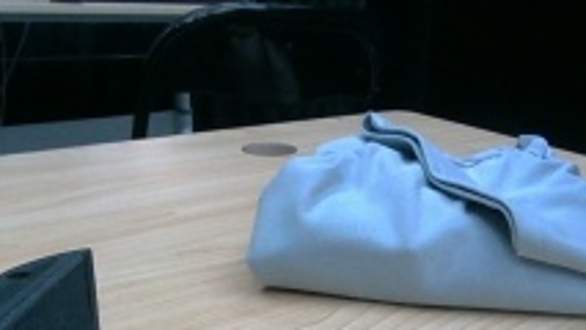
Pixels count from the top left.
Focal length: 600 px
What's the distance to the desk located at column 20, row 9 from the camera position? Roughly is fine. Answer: 128 centimeters or so.
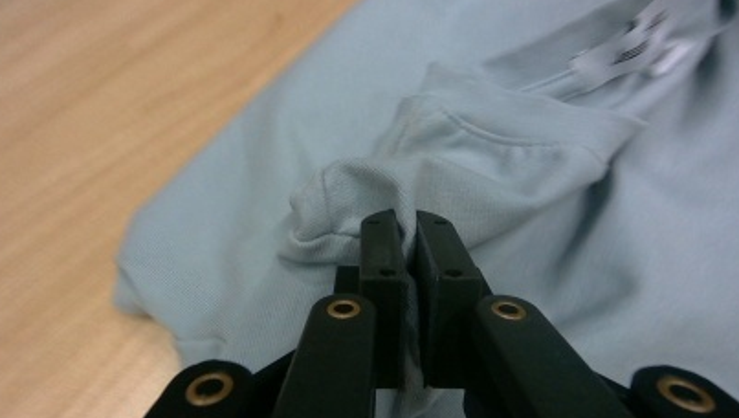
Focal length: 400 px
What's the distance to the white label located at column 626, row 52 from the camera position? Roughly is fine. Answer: 18 centimeters or so.
